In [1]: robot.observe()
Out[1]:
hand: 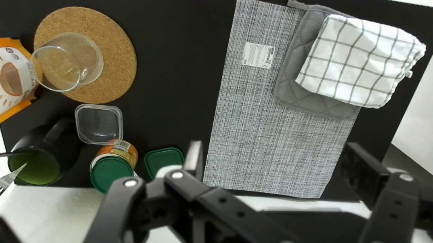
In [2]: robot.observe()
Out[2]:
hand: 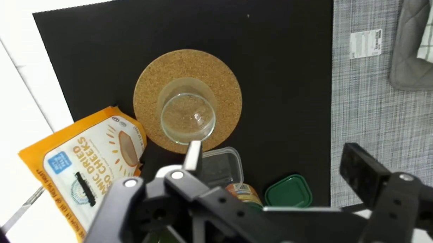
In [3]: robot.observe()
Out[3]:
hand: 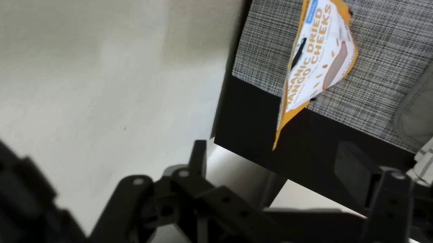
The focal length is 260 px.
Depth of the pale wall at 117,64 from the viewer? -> 10.0 in
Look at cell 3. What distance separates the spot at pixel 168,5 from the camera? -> 11.0 in
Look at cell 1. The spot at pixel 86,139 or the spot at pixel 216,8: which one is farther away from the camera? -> the spot at pixel 86,139
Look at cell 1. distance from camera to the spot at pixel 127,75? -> 20.4 in
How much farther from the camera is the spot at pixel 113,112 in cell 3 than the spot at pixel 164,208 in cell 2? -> 6.3 in
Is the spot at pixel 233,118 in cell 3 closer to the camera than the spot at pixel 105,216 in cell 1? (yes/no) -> no
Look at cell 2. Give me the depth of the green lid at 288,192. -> 20.7 in
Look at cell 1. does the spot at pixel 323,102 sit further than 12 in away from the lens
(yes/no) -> yes
